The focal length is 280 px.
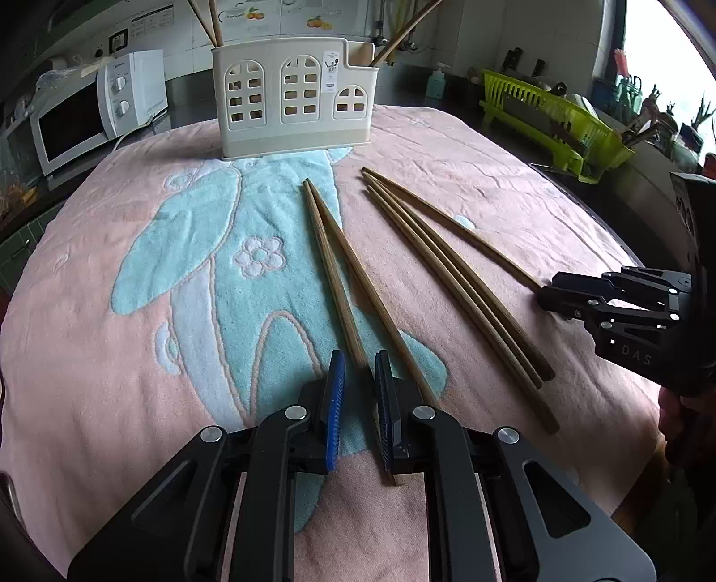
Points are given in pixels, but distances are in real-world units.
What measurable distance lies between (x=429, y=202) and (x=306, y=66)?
0.204 meters

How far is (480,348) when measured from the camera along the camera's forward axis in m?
0.147

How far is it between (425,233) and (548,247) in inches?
5.36

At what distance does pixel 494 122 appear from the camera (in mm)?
684

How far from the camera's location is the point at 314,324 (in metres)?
0.149

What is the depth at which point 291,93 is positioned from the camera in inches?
9.60

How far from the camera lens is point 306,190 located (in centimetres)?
23.3

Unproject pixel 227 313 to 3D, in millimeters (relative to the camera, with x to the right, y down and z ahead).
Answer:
(-77, 14, 147)

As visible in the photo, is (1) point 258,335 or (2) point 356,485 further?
(1) point 258,335

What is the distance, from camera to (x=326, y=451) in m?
0.069

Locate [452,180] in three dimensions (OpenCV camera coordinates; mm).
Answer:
(102, -122, 281)

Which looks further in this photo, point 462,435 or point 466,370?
point 466,370

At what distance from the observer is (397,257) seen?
190 millimetres

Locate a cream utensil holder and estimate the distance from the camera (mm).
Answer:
[293, 96], 247 mm

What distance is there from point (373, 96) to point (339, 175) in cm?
13.3

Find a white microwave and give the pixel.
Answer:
[90,120]

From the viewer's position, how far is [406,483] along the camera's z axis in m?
0.098

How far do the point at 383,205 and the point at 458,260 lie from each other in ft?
0.265

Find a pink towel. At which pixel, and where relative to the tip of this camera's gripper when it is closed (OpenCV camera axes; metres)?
(470, 178), offset (0.131, -0.166, 0.161)

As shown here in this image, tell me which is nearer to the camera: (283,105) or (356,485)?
(356,485)

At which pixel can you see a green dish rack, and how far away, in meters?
(555, 120), 0.467 meters
